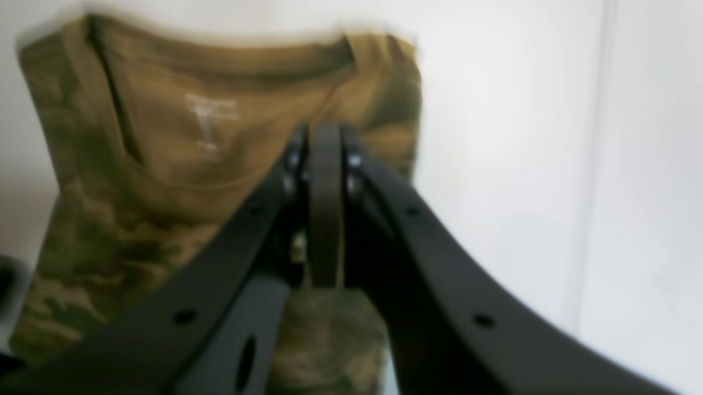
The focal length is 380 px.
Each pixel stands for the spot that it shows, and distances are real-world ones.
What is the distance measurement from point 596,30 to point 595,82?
0.024 meters

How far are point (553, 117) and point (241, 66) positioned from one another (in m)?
0.167

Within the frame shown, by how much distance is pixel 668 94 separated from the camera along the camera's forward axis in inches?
6.94

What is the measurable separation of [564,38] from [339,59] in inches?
4.36

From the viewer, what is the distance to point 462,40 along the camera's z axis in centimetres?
19.6

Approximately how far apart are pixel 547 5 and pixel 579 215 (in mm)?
103

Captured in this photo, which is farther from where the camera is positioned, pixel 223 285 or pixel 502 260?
pixel 502 260

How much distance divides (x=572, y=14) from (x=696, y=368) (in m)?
0.174

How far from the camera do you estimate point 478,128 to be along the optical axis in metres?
0.198

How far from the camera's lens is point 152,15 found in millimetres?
244

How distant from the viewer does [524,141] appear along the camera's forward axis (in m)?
0.193

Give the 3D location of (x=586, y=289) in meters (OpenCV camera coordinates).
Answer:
(0.114, 0.045, 0.192)

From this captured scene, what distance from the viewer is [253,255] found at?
0.232 ft

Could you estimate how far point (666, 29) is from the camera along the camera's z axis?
174mm

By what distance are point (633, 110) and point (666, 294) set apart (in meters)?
0.086

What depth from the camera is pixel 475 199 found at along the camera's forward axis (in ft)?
0.660

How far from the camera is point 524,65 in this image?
19.0 centimetres

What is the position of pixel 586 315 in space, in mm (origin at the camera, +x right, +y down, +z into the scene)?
(114, 57, 192)

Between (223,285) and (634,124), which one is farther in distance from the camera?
(634,124)

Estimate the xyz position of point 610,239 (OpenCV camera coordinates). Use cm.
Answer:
(12.3, 2.0, 18.8)

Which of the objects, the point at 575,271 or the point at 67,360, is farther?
the point at 575,271
